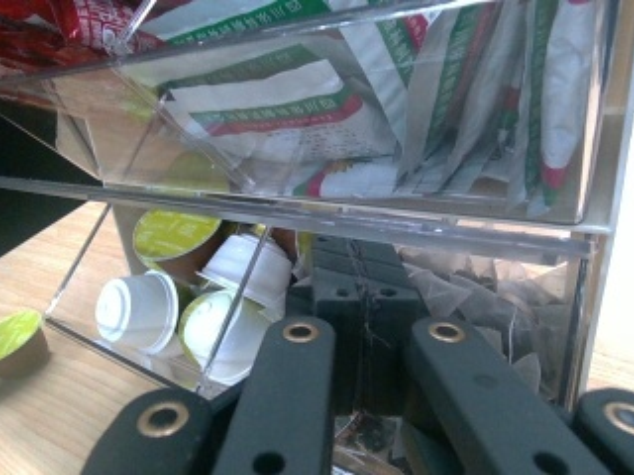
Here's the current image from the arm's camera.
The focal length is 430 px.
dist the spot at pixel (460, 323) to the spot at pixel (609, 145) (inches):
3.1
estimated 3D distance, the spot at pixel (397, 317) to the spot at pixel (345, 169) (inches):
3.7
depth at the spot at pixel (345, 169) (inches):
6.5
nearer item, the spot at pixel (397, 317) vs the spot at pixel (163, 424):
spot at pixel (163, 424)
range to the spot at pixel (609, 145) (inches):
4.6
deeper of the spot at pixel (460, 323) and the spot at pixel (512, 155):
spot at pixel (512, 155)
